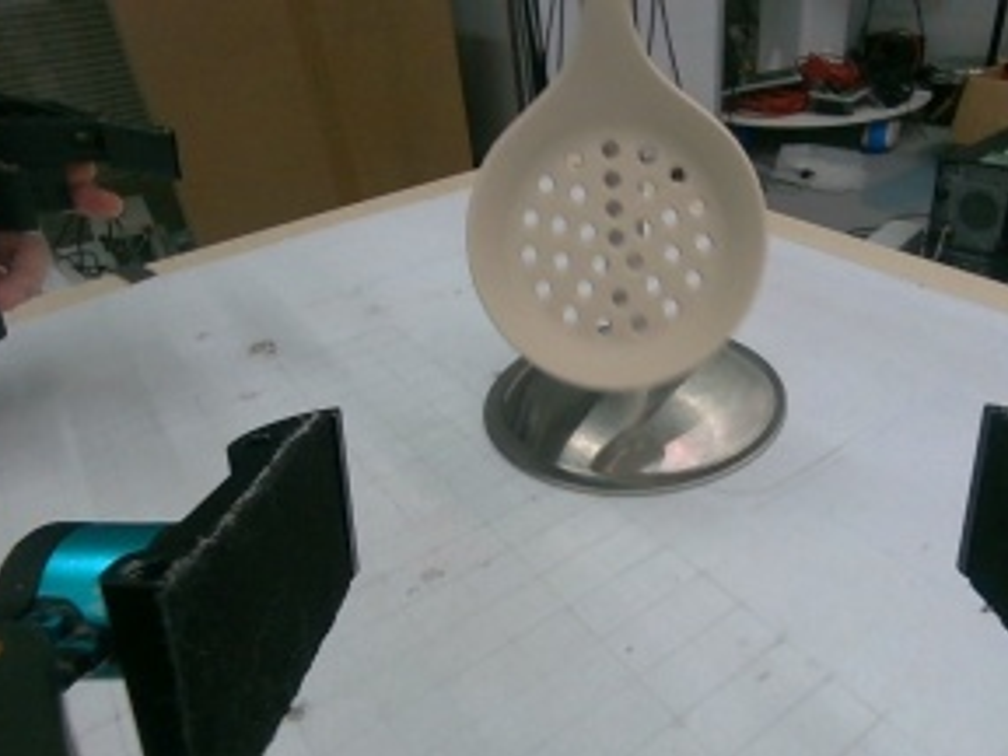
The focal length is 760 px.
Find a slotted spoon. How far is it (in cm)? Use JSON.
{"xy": [617, 232], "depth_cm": 31.6}
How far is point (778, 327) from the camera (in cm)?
43.0
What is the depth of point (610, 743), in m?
0.228
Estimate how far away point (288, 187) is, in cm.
198.4
